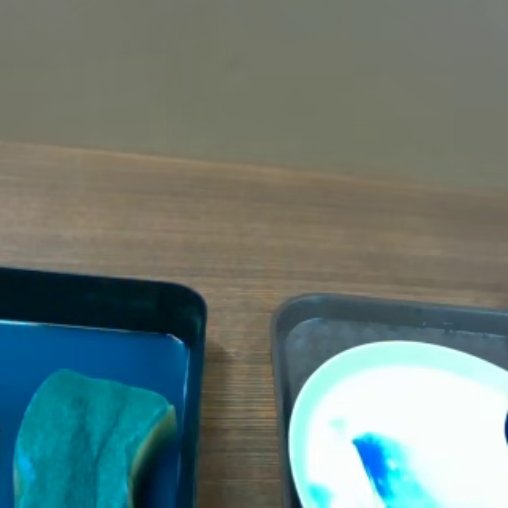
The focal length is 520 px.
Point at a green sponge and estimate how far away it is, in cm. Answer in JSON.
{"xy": [98, 426], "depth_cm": 24.8}
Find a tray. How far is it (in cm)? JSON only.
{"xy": [323, 323], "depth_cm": 38.6}
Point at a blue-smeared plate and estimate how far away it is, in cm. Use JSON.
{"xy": [398, 443], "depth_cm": 29.6}
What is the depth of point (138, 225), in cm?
46.9
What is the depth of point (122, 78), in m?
0.551
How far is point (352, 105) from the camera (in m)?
0.587
